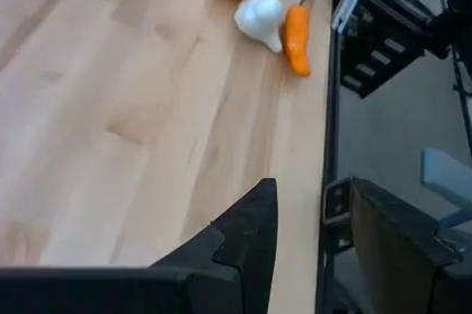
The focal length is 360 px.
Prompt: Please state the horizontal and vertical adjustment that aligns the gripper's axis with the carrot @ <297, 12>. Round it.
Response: 1 cm to the right, 4 cm up.

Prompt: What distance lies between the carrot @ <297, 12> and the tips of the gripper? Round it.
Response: Roughly 42 cm.

